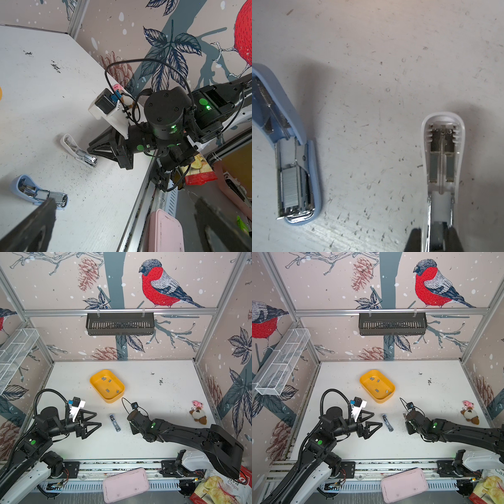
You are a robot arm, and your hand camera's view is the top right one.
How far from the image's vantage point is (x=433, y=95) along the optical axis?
15.5 cm

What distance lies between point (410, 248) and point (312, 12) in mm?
210

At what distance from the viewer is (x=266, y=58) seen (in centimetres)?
21.2

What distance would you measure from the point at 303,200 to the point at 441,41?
0.160 metres

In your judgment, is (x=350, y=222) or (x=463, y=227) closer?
(x=463, y=227)

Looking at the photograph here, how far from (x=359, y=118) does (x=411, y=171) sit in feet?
0.200

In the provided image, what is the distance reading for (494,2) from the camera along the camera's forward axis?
0.509ft

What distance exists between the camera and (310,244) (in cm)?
16.3

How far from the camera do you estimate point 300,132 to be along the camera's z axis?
0.540 feet

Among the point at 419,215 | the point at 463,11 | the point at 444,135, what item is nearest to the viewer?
the point at 444,135

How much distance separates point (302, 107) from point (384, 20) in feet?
0.337

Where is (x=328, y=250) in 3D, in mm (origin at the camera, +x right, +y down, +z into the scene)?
(-34, 86, 158)

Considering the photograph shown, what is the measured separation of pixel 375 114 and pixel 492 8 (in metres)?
0.139

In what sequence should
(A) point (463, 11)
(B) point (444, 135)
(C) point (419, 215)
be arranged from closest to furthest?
(B) point (444, 135), (C) point (419, 215), (A) point (463, 11)

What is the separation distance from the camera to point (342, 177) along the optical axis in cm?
16.6

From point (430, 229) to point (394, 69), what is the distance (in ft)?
0.403

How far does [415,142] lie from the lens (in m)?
0.152

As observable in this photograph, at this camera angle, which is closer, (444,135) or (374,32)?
(444,135)

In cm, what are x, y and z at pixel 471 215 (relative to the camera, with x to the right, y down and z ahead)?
(6.8, 6.2, 12.8)

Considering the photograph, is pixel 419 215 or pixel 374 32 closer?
pixel 419 215

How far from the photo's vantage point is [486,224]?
12.4 centimetres

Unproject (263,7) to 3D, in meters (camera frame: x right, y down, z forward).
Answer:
(-0.104, -0.108, 0.227)

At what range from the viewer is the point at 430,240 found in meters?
0.122
